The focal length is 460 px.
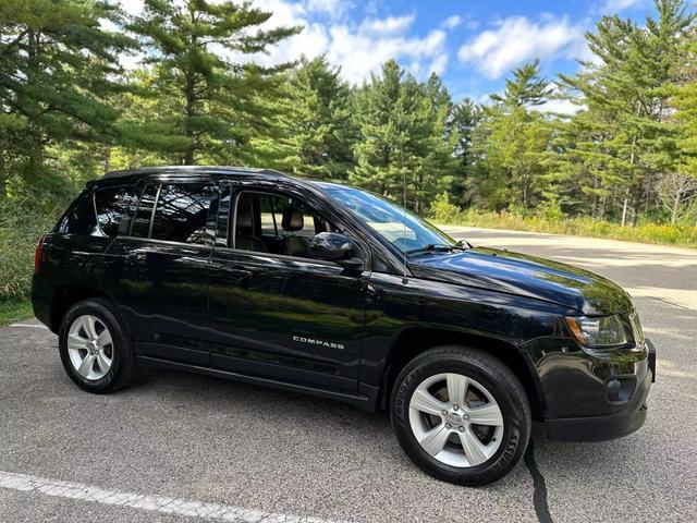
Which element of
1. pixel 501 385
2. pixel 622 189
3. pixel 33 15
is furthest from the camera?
pixel 622 189

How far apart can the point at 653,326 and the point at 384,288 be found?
5.31m

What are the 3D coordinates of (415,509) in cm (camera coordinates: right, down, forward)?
(35, 131, 240)

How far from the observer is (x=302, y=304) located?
2980mm

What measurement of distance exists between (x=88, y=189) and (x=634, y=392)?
4.32 m

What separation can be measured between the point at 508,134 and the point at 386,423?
47.1 meters

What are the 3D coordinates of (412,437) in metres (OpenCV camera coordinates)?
(0.38, 1.05, 2.73)

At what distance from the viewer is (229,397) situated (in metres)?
3.74

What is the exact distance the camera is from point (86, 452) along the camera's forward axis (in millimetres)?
2857

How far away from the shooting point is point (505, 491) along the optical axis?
2572 mm

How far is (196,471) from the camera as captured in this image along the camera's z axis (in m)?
2.69

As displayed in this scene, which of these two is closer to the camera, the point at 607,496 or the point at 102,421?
the point at 607,496

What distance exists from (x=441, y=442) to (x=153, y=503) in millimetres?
1616

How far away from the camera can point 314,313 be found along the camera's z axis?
9.68 feet

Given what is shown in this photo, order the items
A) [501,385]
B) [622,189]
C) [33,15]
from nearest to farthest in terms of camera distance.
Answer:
[501,385] → [33,15] → [622,189]

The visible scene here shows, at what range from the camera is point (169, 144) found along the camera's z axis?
609 inches

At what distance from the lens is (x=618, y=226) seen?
23.9 meters

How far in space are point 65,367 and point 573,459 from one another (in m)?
3.94

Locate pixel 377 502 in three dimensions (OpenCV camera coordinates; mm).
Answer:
(155, 1298, 2451)

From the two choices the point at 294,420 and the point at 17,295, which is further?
the point at 17,295

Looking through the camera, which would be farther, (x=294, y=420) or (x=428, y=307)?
(x=294, y=420)

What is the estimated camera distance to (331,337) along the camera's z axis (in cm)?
292

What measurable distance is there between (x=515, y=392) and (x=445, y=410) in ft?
1.36
